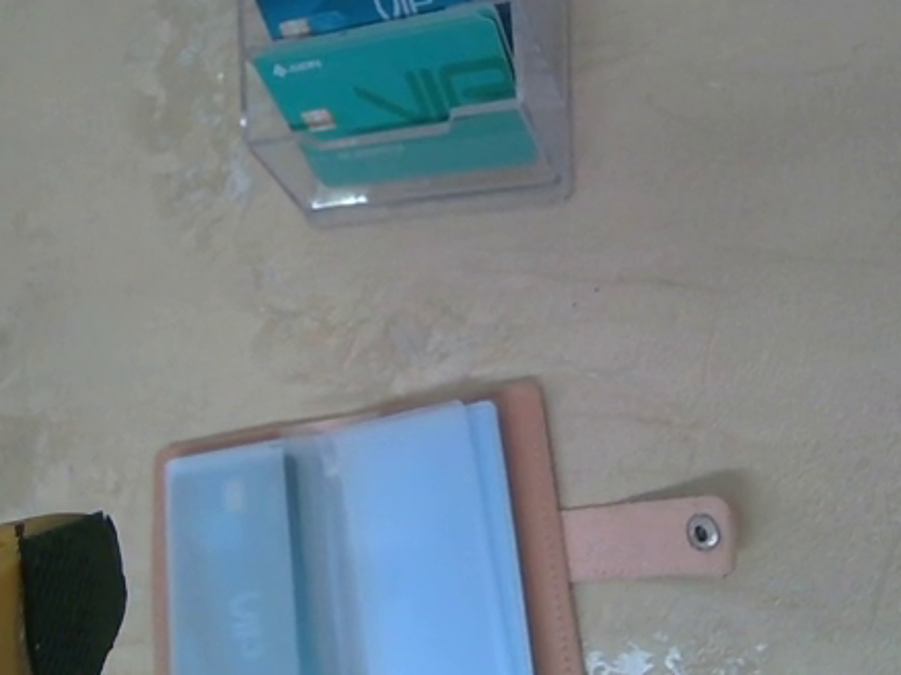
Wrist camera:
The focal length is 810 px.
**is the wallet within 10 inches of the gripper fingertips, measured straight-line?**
Yep.

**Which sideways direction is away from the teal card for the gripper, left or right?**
Right.

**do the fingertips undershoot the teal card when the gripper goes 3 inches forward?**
Yep.

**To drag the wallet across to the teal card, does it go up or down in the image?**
Up.

